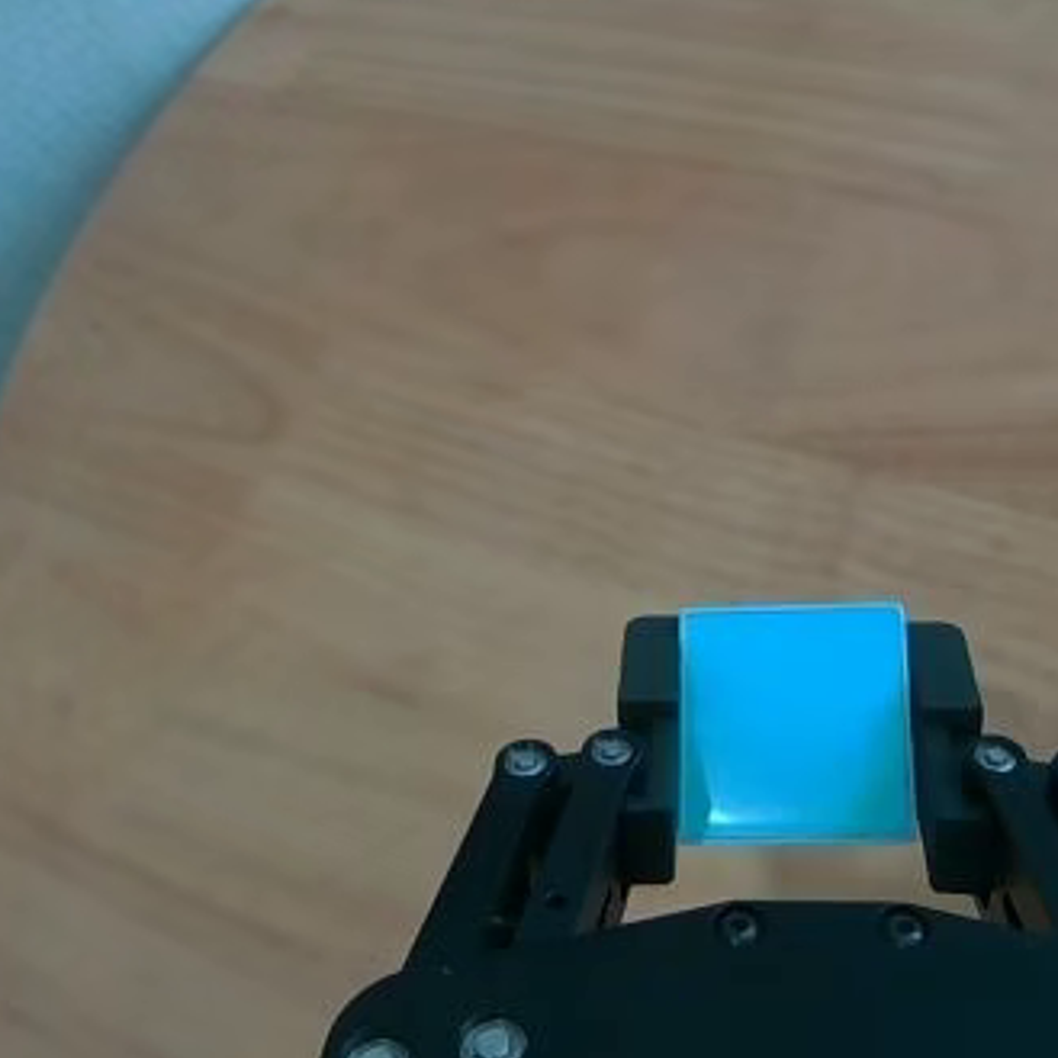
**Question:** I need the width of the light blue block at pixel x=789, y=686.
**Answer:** roughly 0.028 meters

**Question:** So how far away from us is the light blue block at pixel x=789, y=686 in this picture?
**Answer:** roughly 0.159 meters

